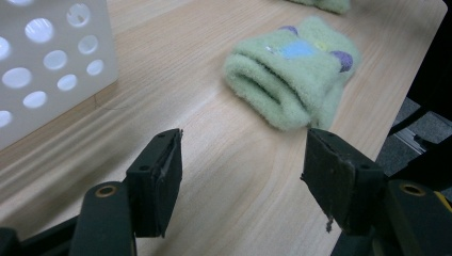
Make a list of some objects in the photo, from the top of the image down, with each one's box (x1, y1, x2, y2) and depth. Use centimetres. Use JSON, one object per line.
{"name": "white perforated plastic basket", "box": [0, 0, 117, 150], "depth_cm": 9.5}
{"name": "green fuzzy sock", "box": [224, 17, 360, 130], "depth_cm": 13.9}

